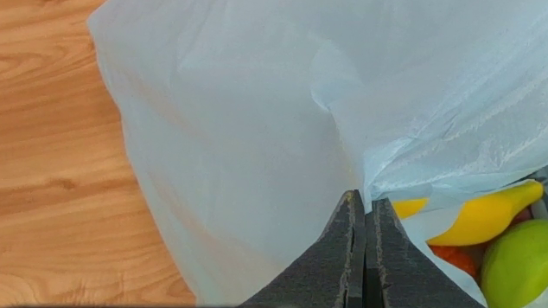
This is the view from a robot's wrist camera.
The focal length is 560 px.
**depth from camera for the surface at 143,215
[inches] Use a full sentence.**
Measured from the camera, the surface at 143,215 is 16.6 inches away.

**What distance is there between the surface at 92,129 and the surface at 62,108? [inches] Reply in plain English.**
Straight-line distance, the surface at 92,129 to the surface at 62,108: 1.2 inches.

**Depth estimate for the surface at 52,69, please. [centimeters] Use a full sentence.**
Measured from the camera, the surface at 52,69 is 47.4 centimeters away.

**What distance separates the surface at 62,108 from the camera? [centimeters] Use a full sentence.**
The z-distance from the camera to the surface at 62,108 is 46.1 centimeters.

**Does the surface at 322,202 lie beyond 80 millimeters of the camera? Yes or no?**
Yes

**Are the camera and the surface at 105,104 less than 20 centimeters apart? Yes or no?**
No

